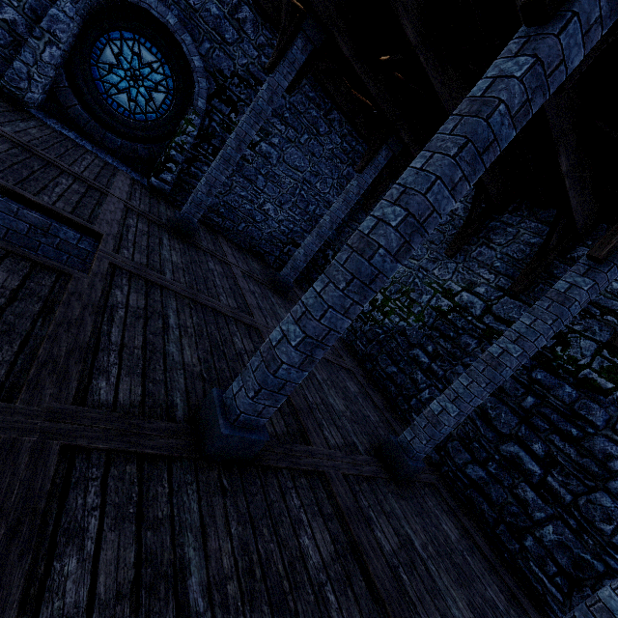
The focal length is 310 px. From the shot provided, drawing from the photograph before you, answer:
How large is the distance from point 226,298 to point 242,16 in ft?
24.9

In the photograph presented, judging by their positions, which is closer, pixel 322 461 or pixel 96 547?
pixel 96 547

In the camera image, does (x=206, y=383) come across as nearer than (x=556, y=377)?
Yes

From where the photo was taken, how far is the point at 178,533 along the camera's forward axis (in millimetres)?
2123

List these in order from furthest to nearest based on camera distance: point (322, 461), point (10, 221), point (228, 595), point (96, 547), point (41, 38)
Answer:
point (41, 38)
point (10, 221)
point (322, 461)
point (228, 595)
point (96, 547)

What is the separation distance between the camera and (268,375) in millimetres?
2629

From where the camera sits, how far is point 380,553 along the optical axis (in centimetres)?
321

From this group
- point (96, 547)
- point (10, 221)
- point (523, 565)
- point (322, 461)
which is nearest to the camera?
point (96, 547)

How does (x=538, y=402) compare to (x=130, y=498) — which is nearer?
(x=130, y=498)

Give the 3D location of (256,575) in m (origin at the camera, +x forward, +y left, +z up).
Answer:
(2.24, 0.38, -1.93)

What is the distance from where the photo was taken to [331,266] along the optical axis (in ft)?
8.56

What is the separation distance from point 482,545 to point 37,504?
5880 millimetres

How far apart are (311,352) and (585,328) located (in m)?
6.27

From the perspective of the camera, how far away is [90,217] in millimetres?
5125

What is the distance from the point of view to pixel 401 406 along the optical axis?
24.5 ft

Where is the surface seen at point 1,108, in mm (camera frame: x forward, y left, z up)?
(6426, 6396, 4167)

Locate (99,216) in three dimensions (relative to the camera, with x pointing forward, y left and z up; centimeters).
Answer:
(530, 359, 158)

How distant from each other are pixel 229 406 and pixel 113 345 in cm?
140

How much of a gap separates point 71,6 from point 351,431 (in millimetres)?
10586

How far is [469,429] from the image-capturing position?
6199mm

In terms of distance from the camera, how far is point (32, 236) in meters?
4.48

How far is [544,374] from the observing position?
19.5ft

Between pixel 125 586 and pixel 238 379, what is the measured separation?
1.50m
